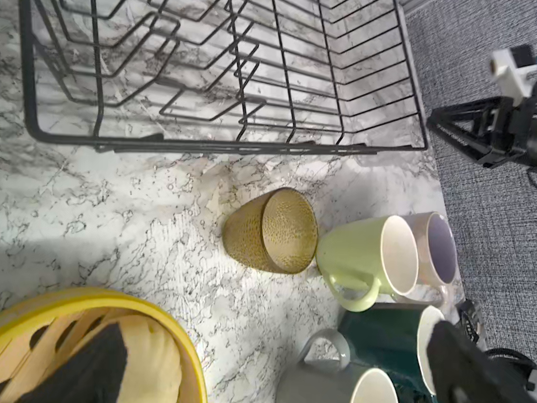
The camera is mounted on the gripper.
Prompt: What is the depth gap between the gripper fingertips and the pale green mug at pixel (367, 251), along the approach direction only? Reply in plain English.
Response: Only counting the approach direction, the pale green mug at pixel (367, 251) is forward of the fingertip plane by 21.1 cm.

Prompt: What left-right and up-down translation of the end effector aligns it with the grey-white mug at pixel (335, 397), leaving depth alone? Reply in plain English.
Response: Lining the jaws up with the grey-white mug at pixel (335, 397) requires a translation of 5.5 cm right and 20.8 cm down.

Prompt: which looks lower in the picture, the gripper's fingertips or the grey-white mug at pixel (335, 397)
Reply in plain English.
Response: In the picture, the grey-white mug at pixel (335, 397) appears lower than the gripper's fingertips.

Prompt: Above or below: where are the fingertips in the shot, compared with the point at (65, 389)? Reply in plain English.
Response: The fingertips appear above the point at (65, 389) in the shot.

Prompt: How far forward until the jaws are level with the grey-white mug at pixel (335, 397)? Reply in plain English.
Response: Along the gripper's pointing direction, the grey-white mug at pixel (335, 397) lies ahead of the fingertips by 9.9 cm.

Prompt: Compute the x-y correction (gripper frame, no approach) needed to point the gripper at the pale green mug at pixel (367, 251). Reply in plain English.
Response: To center the pale green mug at pixel (367, 251) on the tool axis, the gripper moves 10.7 cm right and 15.6 cm down.

